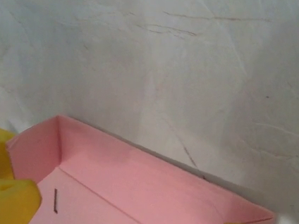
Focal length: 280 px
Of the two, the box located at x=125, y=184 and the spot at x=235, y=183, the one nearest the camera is the spot at x=235, y=183.
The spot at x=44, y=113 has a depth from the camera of two hundred five millimetres.
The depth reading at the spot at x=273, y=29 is ninety-five millimetres.
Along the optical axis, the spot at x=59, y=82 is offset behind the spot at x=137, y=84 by forty-eight millimetres.
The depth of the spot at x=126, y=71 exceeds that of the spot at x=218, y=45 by thirty-six millimetres.
